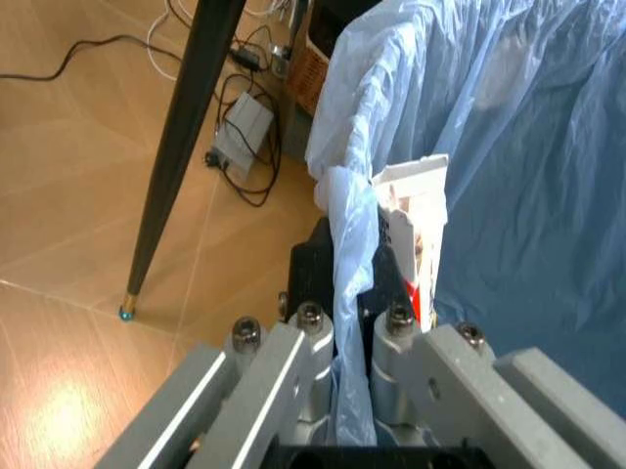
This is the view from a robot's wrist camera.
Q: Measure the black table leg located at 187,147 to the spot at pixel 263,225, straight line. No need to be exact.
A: about 59 cm
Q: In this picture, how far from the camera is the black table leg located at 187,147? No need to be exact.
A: about 46 cm
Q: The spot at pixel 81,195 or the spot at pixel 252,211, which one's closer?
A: the spot at pixel 81,195
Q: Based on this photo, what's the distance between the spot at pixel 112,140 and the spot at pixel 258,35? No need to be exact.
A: about 73 cm
